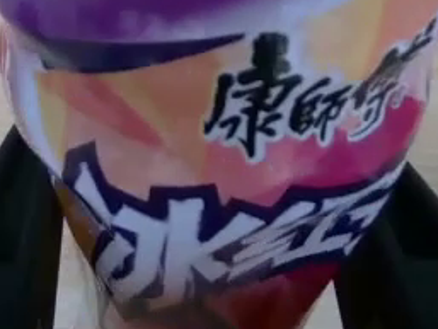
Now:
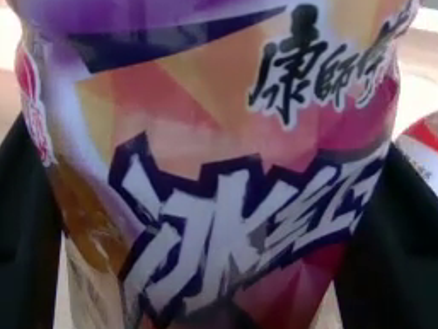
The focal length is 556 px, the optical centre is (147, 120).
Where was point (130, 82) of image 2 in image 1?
moved
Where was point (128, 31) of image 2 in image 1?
moved
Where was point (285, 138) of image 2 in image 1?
moved
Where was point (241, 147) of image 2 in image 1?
moved
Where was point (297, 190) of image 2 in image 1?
on the gripper
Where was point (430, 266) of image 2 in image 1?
on the gripper
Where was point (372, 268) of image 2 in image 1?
on the gripper
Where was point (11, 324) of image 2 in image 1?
on the gripper
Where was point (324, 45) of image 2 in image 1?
on the gripper
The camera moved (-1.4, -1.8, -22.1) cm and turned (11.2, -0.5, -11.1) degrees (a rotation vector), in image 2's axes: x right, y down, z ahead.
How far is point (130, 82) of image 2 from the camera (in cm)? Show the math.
Same point in image 1: it moved, so can't triangulate
Depth by eye ≈ 6.8 cm
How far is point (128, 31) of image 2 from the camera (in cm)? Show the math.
Same point in image 1: it moved, so can't triangulate
Depth by eye ≈ 6.4 cm
